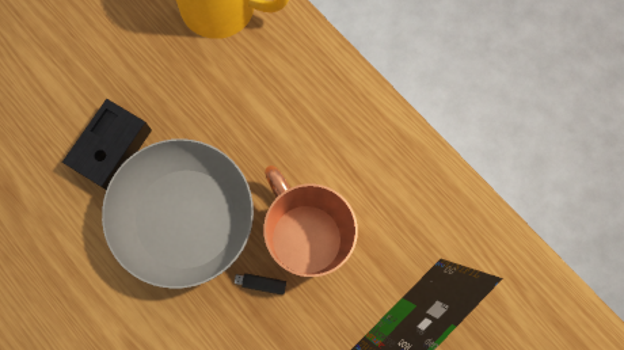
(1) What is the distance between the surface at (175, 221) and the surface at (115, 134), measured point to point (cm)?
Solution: 9
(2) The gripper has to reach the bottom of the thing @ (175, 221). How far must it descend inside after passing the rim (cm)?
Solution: 4
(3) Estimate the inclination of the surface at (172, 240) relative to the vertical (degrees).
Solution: 90
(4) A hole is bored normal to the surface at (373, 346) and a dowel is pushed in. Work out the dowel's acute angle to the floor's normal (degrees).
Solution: 71
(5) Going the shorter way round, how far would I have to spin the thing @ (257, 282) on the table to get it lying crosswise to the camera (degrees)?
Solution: 10
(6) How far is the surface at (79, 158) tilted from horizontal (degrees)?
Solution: 0
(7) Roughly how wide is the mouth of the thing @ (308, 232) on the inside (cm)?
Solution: 7
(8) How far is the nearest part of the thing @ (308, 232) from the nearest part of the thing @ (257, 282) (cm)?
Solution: 1
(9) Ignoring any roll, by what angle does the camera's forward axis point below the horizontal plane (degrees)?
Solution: 76
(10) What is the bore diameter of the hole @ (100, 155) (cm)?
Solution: 1
